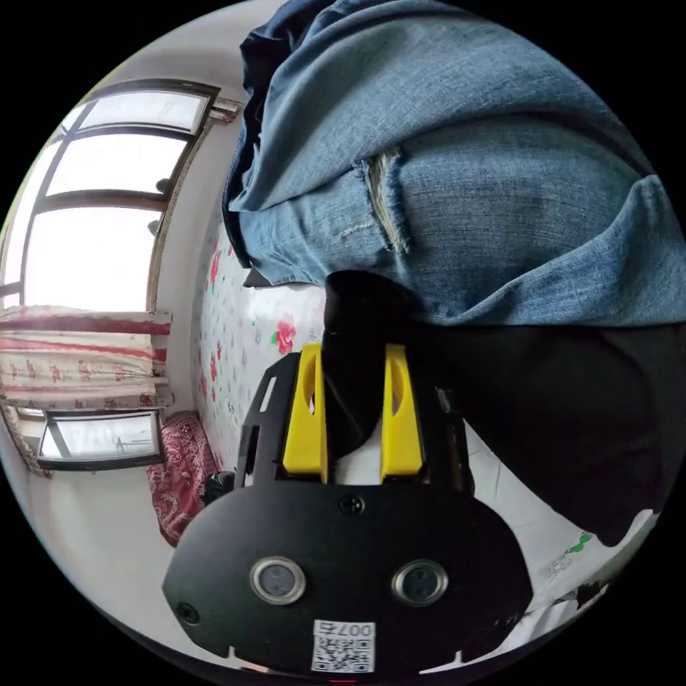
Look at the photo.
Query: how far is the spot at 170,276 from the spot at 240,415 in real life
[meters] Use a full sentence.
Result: The spot at 170,276 lies at a distance from the spot at 240,415 of about 1.405 meters.
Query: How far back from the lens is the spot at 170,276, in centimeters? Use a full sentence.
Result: Looking through the camera, the spot at 170,276 is about 125.7 centimeters away.
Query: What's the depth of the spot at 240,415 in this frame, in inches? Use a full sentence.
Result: The z-distance from the camera to the spot at 240,415 is 35.1 inches.
